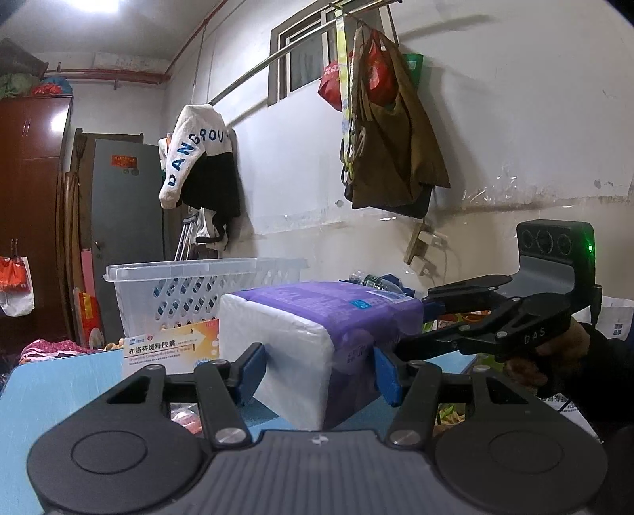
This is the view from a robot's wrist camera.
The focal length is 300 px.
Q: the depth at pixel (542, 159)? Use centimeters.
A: About 60.5cm.
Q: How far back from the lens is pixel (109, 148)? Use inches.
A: About 80.0in.
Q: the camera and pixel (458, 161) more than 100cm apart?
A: No.
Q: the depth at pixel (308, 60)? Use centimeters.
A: About 124.0cm.
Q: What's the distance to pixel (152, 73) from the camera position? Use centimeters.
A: About 220.3cm.
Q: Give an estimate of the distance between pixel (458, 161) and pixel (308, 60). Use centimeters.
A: About 103.3cm.
